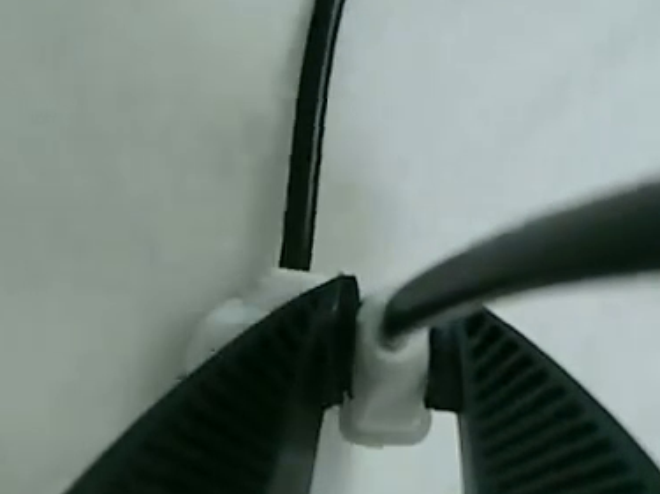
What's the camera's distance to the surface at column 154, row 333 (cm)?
15.8 centimetres
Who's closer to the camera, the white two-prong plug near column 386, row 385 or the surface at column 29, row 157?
The white two-prong plug near column 386, row 385
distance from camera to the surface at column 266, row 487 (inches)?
3.6 inches
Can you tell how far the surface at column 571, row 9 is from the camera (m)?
0.148 metres
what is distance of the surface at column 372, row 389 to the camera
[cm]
12.3 centimetres
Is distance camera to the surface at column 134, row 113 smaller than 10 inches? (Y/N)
Y
